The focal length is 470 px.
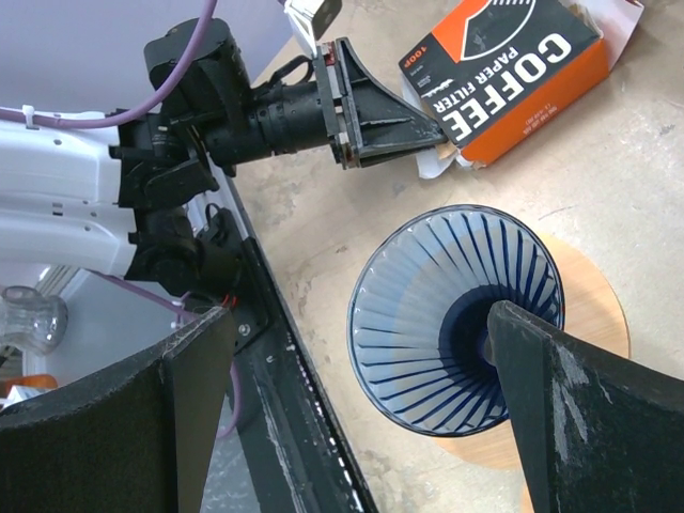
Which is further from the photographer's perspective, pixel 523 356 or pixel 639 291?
pixel 639 291

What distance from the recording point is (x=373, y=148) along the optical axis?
39.4cm

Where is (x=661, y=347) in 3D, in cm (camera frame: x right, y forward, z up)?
(21.6, 30.2, -6.2)

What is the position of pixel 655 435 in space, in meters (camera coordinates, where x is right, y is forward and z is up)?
(0.042, 0.060, -0.024)

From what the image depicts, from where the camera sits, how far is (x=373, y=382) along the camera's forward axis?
20.5 cm

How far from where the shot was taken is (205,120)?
38.5cm

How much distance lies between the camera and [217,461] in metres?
0.52

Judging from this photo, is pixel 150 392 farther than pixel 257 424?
No

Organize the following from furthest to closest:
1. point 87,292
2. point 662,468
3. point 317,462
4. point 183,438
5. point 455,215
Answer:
point 87,292, point 317,462, point 455,215, point 183,438, point 662,468

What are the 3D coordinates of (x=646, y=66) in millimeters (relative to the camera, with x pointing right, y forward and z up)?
(242, 358, 151)

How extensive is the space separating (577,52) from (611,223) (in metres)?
0.13

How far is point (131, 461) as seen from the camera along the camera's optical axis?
0.270ft

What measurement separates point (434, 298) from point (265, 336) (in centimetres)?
32.6

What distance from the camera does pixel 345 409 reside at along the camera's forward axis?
0.44 m

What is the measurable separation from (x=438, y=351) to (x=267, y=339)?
0.32 m

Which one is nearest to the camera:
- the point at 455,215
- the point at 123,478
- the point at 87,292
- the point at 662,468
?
the point at 662,468

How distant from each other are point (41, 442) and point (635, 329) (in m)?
0.35

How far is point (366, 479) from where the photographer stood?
0.41 metres

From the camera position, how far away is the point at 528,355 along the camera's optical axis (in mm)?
108

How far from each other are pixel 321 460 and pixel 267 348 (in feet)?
0.45

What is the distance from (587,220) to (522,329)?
287 millimetres

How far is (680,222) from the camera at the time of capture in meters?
0.32

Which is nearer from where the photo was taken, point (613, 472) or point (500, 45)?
point (613, 472)
